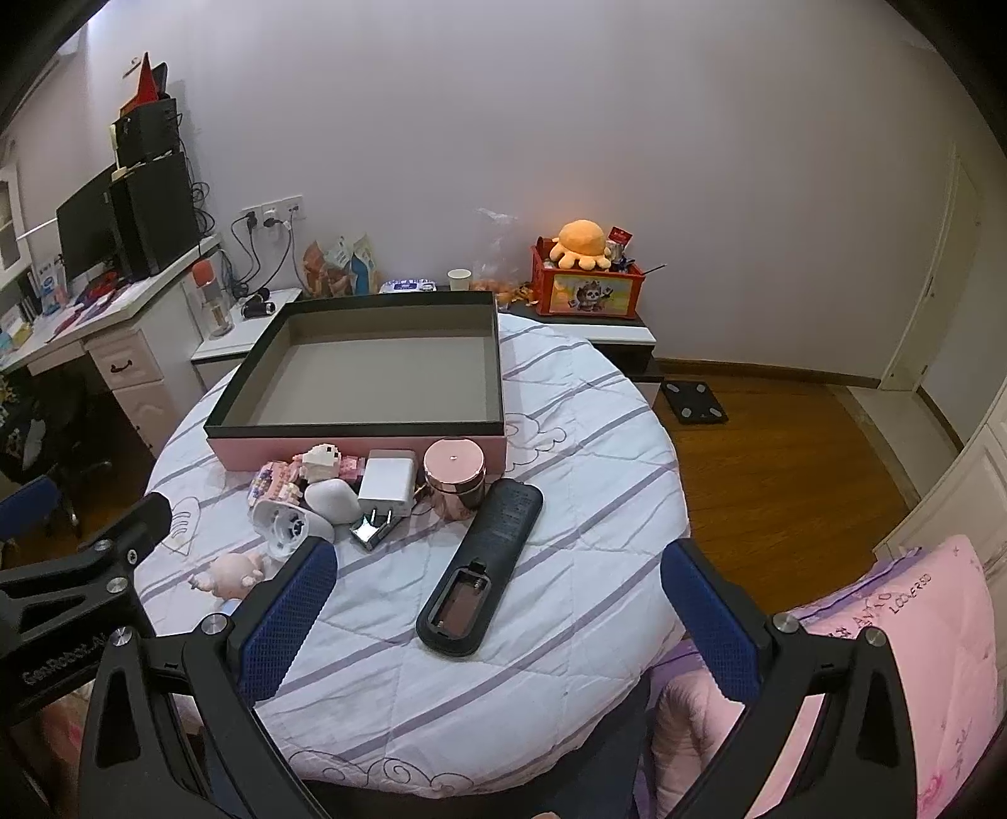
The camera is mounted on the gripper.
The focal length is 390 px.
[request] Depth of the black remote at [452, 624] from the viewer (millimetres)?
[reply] 221 mm
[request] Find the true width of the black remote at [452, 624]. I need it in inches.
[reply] 1.6 in
